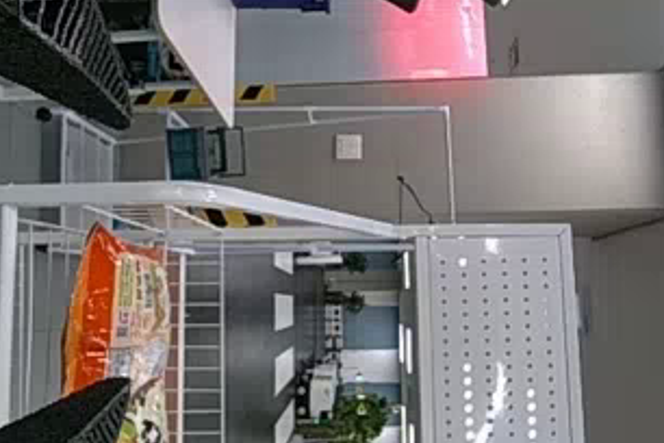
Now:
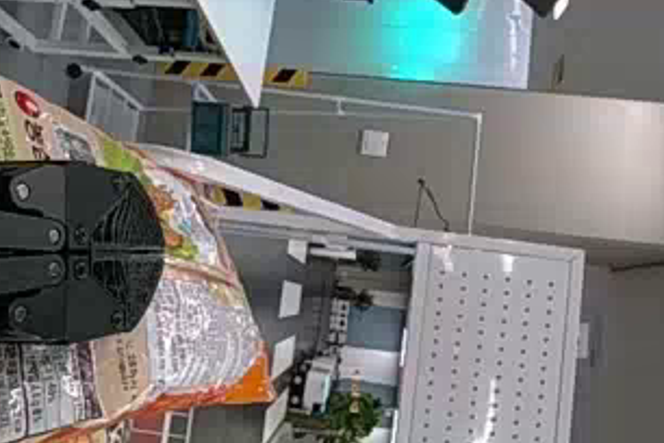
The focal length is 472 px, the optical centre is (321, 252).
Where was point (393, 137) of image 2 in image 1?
[367, 139]
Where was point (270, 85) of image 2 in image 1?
[240, 104]
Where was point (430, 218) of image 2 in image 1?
[414, 212]
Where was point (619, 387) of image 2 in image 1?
[616, 351]
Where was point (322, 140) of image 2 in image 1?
[297, 150]
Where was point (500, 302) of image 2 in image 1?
[499, 283]
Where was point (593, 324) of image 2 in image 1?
[582, 292]
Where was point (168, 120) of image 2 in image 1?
[143, 151]
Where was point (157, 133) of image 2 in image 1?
[133, 166]
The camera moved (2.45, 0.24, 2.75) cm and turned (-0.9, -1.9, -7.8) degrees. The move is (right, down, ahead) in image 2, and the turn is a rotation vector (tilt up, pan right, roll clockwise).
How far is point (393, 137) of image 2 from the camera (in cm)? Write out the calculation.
Match in image 1: (367, 139)
Lens distortion: small
Without the rotation = (367, 139) rotated by (0.9, 1.9, 7.8) degrees = (399, 139)
Disparity in x = 399 − 393 = 6 px, too small to triangulate
Depth by eye ≈ 224.4 cm
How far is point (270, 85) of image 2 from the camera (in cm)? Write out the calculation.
Match in image 1: (240, 104)
Lens distortion: small
Without the rotation = (240, 104) rotated by (0.9, 1.9, 7.8) degrees = (277, 88)
Disparity in x = 277 − 270 = 7 px, too small to triangulate
Depth by eye ≈ 229.1 cm
